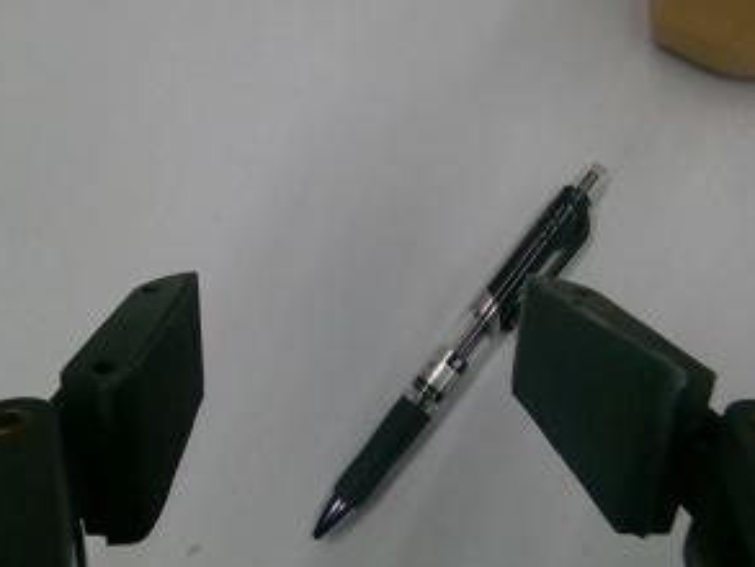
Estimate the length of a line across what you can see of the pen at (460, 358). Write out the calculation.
Real span ~ 15.0 cm
Opposite edges: (326, 532), (604, 174)
Span in the image = sqrt((604 - 326)**2 + (532 - 174)**2) = 453 px
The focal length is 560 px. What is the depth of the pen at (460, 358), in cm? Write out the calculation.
Depth = focal length * real span / span in the image = 560 * 15.0 / 453 = 18.5 cm
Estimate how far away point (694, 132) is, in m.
0.180
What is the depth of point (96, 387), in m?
0.072
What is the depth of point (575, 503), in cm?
16.8
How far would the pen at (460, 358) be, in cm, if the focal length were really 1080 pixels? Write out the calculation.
Depth = focal length * real span / span in the image = 1080 * 15.0 / 453 = 35.8 cm
